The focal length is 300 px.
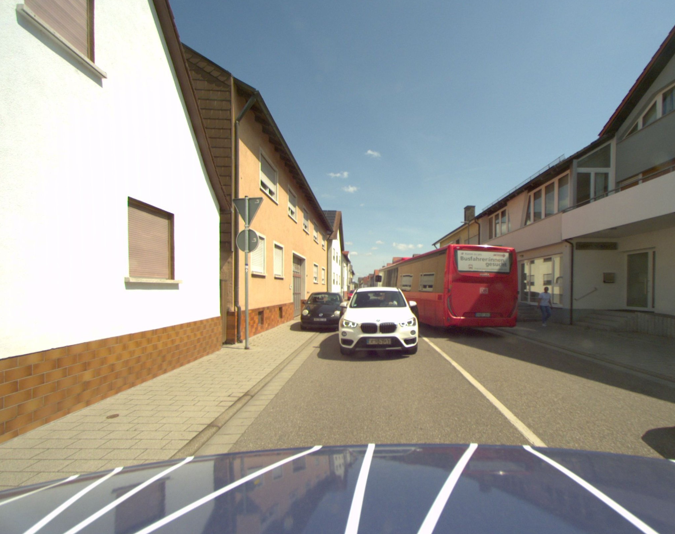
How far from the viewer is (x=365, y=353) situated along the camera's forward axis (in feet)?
21.7

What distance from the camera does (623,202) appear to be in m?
8.58

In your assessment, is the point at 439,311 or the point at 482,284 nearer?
the point at 482,284

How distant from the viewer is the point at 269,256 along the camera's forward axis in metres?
11.7

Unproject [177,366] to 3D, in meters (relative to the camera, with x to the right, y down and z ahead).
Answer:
(-2.96, 1.89, 5.90)

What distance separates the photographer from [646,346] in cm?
749

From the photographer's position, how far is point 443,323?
9.00 metres

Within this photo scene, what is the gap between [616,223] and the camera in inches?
346

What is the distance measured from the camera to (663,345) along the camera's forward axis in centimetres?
755

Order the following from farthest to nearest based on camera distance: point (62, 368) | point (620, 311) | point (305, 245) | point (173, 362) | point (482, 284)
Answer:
point (305, 245) > point (620, 311) > point (482, 284) > point (173, 362) > point (62, 368)

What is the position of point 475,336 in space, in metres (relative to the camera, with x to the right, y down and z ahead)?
(4.99, 2.51, 10.24)

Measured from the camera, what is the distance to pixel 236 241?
26.1 feet

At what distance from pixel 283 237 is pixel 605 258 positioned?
13.4 meters

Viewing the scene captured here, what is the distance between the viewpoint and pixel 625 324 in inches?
358

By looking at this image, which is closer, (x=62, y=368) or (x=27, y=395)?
(x=27, y=395)

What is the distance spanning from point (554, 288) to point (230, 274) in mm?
13320

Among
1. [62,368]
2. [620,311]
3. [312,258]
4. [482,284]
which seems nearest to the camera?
[62,368]

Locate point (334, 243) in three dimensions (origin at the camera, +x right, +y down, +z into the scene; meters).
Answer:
(-0.24, -2.52, 33.71)

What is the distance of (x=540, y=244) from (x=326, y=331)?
1050 centimetres

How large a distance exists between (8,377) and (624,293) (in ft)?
54.7

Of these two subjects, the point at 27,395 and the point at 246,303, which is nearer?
the point at 27,395

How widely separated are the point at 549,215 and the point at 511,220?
3.01 meters

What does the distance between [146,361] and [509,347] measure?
28.7 feet
